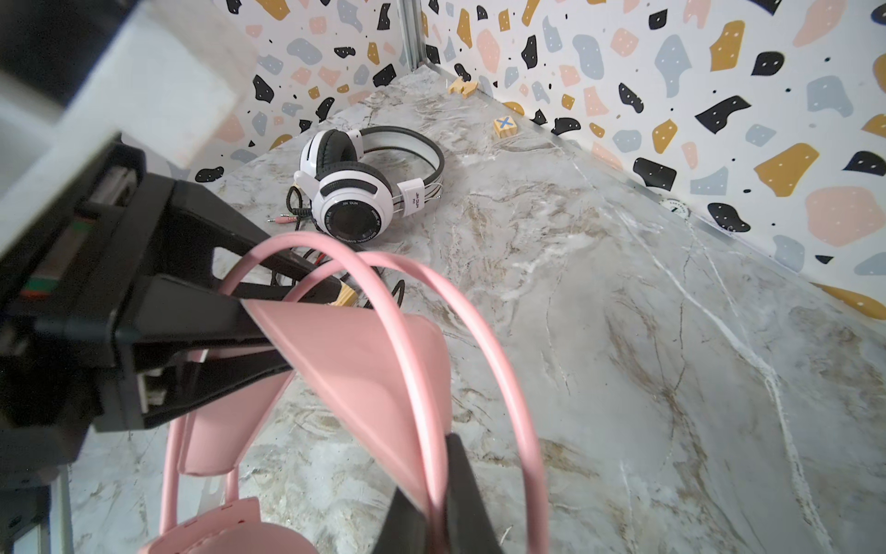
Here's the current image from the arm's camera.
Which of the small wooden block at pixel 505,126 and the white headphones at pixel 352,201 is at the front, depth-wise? the white headphones
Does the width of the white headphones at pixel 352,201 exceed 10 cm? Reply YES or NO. YES
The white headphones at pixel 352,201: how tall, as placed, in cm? 9.9 cm
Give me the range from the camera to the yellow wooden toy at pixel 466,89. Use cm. 57.6 cm
